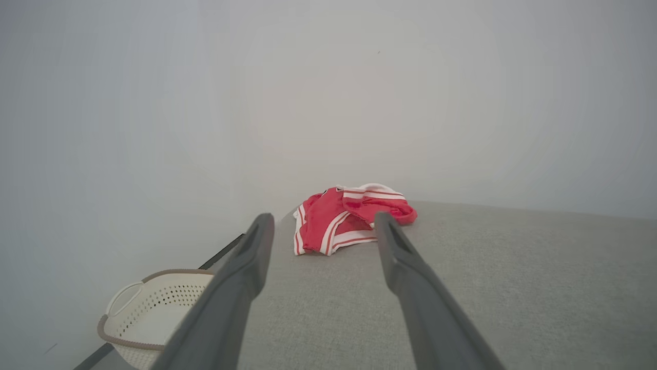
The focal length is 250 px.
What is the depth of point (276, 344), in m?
0.273
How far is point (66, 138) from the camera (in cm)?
55.4
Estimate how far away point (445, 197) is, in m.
0.766
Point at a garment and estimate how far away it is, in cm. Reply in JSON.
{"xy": [334, 216], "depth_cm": 42.0}
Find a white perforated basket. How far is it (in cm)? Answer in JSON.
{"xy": [149, 306], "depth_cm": 68.6}
